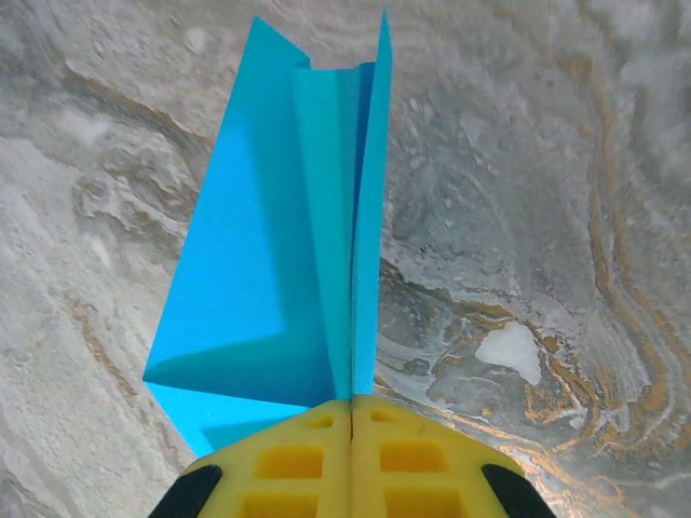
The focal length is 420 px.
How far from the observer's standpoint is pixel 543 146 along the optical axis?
132 mm

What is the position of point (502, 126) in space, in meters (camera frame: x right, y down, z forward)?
(0.051, -0.043, 0.136)

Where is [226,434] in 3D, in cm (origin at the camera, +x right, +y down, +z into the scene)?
(-3.2, 4.7, 11.2)

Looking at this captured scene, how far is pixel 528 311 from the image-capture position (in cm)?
13.8

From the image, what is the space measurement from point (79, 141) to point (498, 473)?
24.3cm

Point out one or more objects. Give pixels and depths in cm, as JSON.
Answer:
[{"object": "plane", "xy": [281, 259], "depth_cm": 11.1}]

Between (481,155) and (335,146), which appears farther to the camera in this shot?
(481,155)

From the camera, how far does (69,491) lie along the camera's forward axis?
245 millimetres

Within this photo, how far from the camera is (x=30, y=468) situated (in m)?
0.26

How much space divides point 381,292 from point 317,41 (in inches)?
3.88

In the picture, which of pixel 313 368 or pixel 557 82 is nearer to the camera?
pixel 313 368

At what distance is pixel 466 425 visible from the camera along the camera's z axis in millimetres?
149

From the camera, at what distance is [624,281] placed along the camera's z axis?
0.414 ft

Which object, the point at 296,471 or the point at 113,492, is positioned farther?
the point at 113,492

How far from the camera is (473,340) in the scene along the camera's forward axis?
0.15 metres

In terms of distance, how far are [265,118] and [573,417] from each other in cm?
13.3

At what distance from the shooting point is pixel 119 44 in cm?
20.1

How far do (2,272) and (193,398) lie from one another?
22.9 centimetres
